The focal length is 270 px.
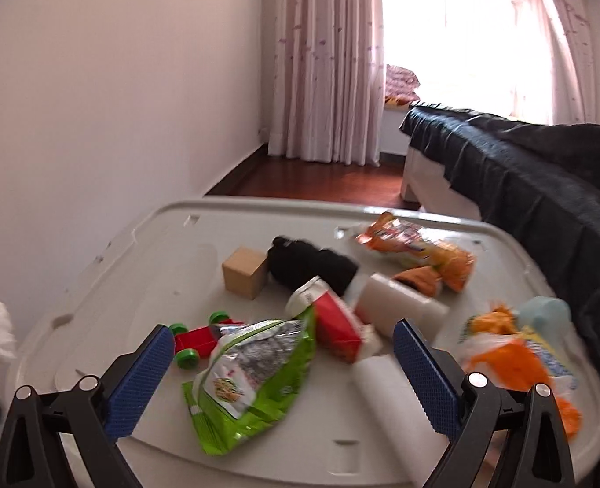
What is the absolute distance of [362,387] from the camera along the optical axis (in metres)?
0.18

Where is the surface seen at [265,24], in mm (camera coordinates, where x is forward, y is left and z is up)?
(1422, 208, 1544)

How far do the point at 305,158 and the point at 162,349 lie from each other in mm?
1911

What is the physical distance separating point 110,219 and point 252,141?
4.269 feet

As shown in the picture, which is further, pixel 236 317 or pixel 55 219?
pixel 55 219

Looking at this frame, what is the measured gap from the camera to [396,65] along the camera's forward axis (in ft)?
5.31

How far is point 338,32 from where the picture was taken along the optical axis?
4.529 ft

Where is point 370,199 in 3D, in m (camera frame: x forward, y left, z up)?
(1.395, -0.376, 0.237)

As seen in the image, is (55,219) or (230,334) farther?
(55,219)

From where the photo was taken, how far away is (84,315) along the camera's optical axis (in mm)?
214

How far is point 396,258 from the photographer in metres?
0.30

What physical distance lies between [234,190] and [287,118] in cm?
74.3

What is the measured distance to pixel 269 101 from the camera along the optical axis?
174.1 cm

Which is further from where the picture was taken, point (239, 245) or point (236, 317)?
point (239, 245)

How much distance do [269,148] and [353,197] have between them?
836 millimetres

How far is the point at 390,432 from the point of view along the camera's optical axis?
0.483 feet

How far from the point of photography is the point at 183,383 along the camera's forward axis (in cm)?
17.6

